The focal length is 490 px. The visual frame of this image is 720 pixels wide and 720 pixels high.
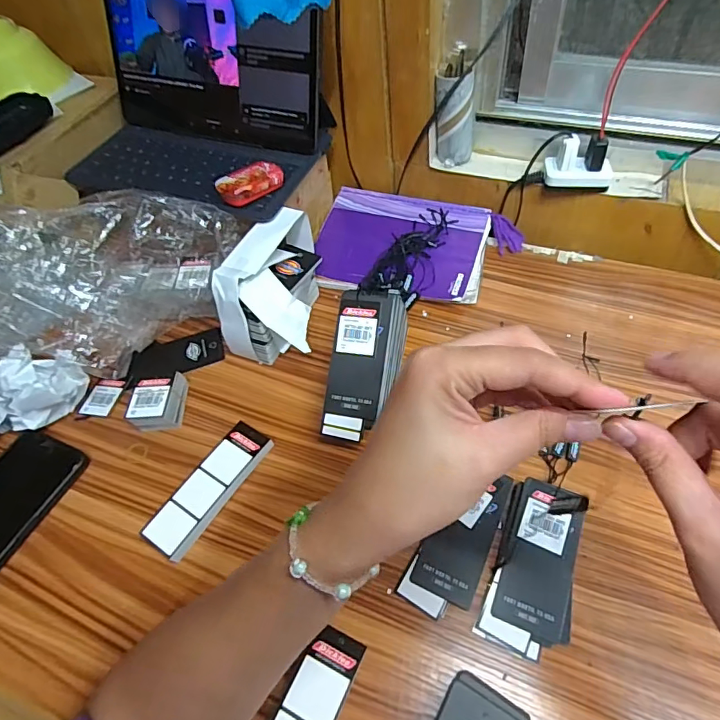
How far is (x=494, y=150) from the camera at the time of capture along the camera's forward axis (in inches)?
23.17

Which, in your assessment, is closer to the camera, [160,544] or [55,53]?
[160,544]

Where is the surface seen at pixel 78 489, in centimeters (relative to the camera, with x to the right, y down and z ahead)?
(-25.2, 11.5, 45.7)

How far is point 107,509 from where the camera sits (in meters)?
0.445

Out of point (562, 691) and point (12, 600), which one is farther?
point (12, 600)

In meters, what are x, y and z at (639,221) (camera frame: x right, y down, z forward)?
(0.321, -0.160, 0.532)

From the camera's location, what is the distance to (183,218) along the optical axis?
0.470 m

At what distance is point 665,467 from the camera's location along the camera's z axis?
184 mm

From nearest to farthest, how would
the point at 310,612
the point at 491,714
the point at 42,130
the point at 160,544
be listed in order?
the point at 310,612 → the point at 491,714 → the point at 160,544 → the point at 42,130

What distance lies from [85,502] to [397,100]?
1.692ft

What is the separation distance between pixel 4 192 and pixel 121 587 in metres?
0.431

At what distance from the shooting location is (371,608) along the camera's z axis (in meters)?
0.371

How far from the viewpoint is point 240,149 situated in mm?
578

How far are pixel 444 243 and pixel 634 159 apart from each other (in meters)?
0.237

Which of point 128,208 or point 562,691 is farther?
point 128,208

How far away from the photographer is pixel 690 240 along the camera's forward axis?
0.526 metres

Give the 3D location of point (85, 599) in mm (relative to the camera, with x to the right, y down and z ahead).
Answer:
(-214, 186, 403)

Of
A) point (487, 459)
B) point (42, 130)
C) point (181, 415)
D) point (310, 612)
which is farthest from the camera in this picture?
point (42, 130)

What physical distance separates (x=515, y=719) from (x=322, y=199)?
54.6cm

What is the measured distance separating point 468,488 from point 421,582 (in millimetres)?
219

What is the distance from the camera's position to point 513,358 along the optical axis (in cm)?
18.6

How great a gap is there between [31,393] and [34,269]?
0.133 m

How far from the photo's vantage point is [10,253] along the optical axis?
0.471 m
